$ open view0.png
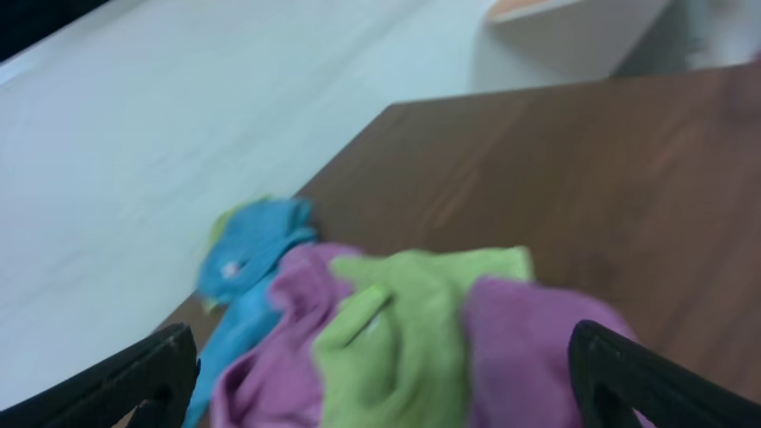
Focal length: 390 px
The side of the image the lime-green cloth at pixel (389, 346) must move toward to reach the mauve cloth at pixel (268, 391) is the left.
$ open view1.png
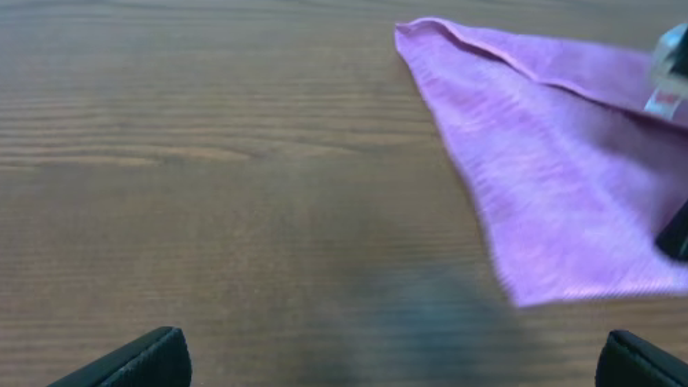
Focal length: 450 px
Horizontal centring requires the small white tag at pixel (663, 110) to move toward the left.
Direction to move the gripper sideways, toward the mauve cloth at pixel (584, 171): right.
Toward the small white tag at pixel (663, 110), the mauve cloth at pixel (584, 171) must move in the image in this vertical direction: up.
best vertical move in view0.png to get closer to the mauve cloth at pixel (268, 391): down
